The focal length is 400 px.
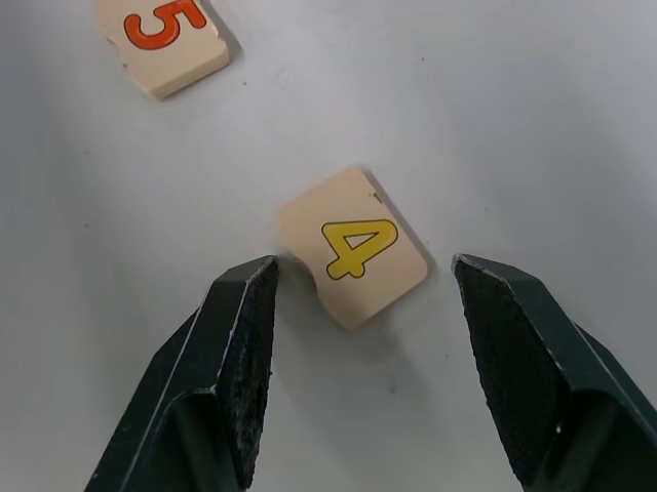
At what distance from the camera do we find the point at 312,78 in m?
0.119

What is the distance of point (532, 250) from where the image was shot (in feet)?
0.366

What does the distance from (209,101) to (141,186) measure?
0.101ft

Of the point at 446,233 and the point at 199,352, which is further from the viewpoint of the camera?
the point at 446,233

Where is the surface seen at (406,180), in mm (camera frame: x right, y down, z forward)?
(21, -19, 114)

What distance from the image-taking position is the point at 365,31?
0.123m

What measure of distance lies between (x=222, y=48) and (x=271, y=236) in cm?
5.8

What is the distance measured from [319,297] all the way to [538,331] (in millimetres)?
53

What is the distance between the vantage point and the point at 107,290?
10.3 centimetres

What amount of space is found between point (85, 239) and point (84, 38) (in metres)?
0.060

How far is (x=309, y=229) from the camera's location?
0.109 meters

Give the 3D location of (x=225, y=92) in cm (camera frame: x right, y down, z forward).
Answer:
(-3.1, -4.5, 11.6)

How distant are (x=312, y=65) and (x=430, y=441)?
0.354ft

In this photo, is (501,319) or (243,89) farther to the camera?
(243,89)

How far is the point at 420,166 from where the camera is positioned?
0.377 ft

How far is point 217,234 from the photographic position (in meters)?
0.107

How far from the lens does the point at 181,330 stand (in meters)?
0.069

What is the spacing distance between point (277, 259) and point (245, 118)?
0.139 feet

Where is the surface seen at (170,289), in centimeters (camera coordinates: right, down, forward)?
(-4.1, 1.1, 10.3)

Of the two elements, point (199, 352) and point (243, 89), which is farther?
point (243, 89)

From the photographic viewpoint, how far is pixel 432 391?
102 millimetres
